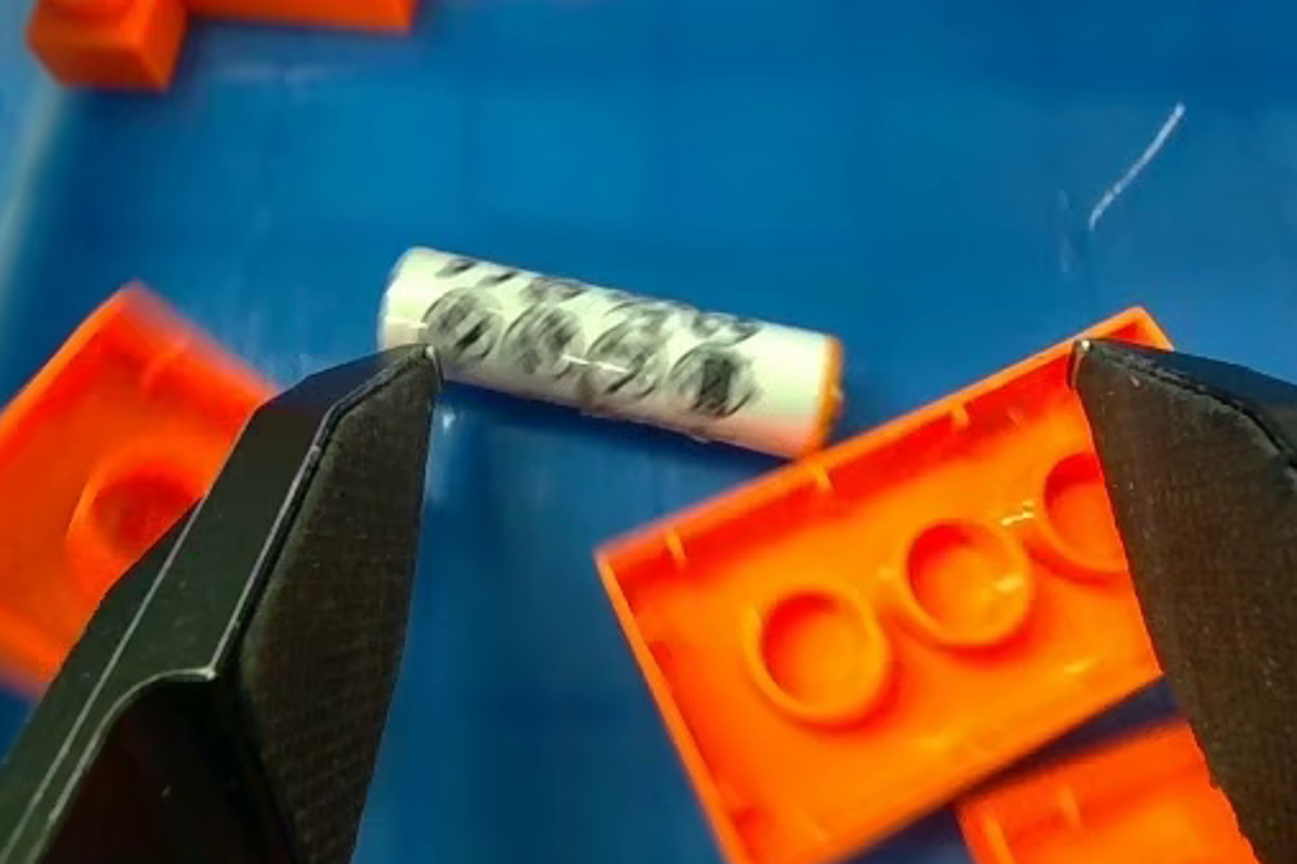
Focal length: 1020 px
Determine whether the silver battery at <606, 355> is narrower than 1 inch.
Yep.
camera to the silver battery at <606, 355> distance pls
Depth: 0.108 metres.
